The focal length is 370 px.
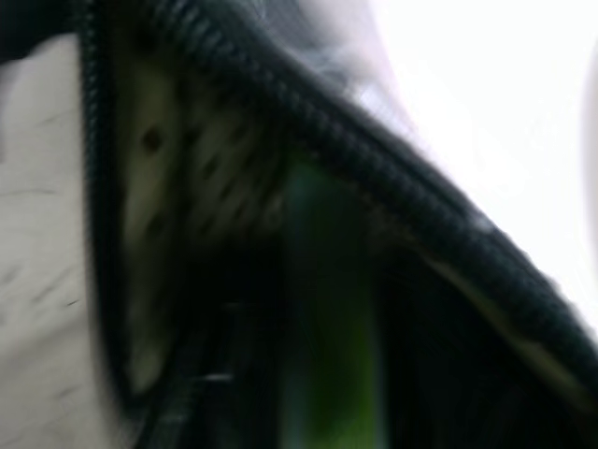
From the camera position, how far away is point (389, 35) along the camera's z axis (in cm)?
15.3

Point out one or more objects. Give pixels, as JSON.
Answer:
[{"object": "highlighter", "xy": [327, 310]}]

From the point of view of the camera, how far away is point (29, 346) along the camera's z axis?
0.099 meters

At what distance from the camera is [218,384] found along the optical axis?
0.058 meters

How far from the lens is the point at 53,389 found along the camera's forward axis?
0.101 metres

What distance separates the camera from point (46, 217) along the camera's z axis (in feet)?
0.334

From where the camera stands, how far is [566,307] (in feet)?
0.168

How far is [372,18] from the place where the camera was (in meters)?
0.151

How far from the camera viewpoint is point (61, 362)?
102mm
